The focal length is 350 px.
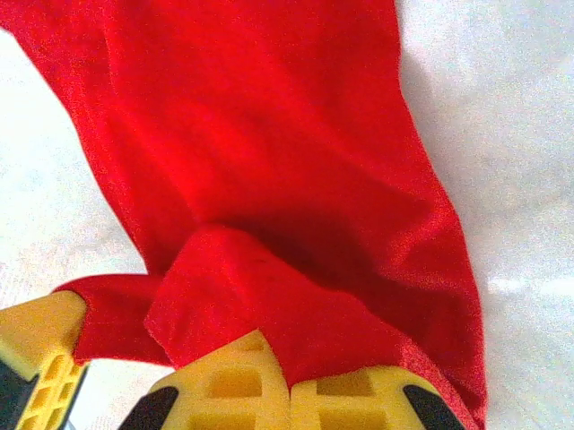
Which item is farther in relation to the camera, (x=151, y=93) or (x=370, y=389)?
(x=151, y=93)

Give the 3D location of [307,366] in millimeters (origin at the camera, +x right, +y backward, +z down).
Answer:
(5, -70, 30)

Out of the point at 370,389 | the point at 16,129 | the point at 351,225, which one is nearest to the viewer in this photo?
the point at 370,389

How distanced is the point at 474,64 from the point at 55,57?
187 mm

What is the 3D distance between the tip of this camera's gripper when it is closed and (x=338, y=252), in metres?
0.057

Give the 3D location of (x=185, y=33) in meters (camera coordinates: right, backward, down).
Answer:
(-0.036, -0.131, -0.068)

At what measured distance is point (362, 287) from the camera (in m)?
0.142

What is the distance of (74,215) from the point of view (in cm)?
26.8

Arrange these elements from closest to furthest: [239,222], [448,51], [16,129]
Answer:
[448,51] → [239,222] → [16,129]

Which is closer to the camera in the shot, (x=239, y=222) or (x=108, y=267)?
(x=239, y=222)

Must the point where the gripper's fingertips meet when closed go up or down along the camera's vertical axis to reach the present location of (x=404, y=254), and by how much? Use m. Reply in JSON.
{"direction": "up", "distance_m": 0.021}

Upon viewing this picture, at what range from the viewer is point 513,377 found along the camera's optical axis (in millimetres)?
146

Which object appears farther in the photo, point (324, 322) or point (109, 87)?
point (109, 87)

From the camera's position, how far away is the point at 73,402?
0.165 m

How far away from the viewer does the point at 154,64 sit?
0.455 ft

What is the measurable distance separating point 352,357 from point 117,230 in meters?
0.219

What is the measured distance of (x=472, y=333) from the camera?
13.4 centimetres

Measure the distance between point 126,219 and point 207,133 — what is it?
0.082m

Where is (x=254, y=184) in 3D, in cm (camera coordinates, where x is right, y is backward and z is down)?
(-1.2, -14.8, -1.3)

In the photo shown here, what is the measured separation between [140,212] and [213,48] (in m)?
0.085

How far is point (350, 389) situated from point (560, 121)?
0.098 meters

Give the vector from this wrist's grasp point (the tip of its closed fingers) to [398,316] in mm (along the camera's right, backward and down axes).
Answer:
(45, -47, 5)

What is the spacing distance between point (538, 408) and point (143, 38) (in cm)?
22.1

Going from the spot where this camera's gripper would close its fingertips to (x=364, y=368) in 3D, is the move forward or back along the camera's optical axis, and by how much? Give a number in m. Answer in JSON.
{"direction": "back", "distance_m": 0.023}

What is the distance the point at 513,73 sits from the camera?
103 millimetres

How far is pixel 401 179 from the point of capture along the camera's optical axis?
0.401 ft

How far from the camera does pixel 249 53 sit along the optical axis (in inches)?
4.91
